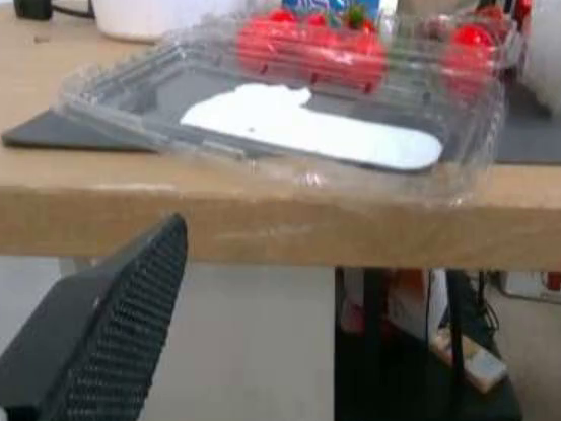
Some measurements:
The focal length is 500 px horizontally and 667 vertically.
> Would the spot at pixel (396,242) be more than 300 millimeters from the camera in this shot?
no
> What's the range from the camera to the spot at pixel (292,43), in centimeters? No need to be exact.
roughly 29 centimeters
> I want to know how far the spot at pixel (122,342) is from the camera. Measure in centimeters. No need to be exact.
roughly 9 centimeters
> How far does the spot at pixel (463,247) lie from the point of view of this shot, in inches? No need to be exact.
roughly 7 inches
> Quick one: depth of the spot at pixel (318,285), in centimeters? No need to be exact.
roughly 93 centimeters
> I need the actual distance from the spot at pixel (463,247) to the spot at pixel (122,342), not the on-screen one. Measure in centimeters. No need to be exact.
roughly 13 centimeters
